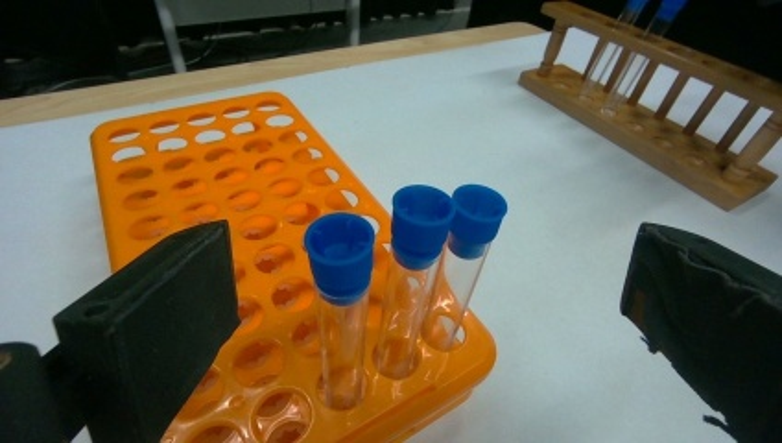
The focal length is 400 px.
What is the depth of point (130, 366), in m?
0.057
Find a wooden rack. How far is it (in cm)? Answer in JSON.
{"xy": [723, 174], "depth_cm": 32.1}
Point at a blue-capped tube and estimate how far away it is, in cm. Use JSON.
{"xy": [478, 202], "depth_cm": 12.1}
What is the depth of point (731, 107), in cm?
45.4
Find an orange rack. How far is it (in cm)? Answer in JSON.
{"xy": [229, 159], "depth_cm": 23.6}
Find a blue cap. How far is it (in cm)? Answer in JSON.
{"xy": [340, 235], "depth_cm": 9.6}
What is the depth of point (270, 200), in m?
0.209
